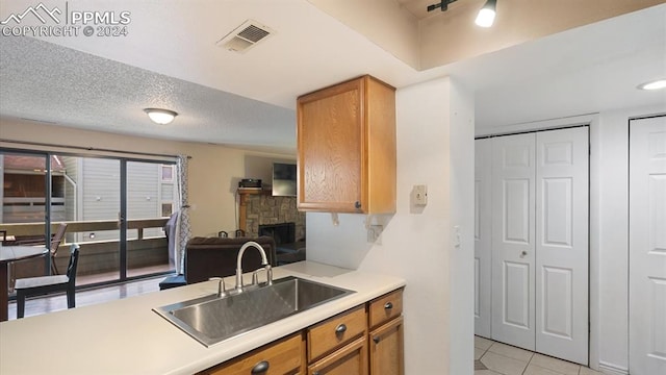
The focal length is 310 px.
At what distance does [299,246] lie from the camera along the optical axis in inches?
235

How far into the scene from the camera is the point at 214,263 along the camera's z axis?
10.8 ft

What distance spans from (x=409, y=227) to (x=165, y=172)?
5213 mm

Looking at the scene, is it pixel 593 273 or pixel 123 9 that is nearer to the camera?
pixel 123 9

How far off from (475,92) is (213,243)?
281cm

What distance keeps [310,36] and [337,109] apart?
0.60 metres

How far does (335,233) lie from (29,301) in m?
4.62

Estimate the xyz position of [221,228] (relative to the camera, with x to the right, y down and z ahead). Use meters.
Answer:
(-2.12, 0.78, 5.96)

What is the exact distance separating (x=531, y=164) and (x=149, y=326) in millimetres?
3038

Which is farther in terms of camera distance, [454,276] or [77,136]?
[77,136]

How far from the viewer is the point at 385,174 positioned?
6.15ft

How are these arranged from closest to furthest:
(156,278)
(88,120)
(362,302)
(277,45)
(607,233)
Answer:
(277,45), (362,302), (607,233), (88,120), (156,278)

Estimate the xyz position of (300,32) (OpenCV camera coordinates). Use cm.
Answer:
(-13, -61, 125)

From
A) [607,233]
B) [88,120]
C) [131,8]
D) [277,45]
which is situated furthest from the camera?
[88,120]

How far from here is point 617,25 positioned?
1200 mm

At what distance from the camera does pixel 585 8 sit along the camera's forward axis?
121 cm

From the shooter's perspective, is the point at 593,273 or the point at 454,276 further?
the point at 593,273

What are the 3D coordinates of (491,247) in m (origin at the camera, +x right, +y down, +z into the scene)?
(1.52, 0.57, 3.01)

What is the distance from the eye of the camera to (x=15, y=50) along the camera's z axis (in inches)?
78.9

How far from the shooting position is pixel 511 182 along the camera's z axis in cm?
291

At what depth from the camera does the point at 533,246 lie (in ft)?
9.15

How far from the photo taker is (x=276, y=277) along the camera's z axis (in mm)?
1988

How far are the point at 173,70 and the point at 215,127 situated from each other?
9.43 ft
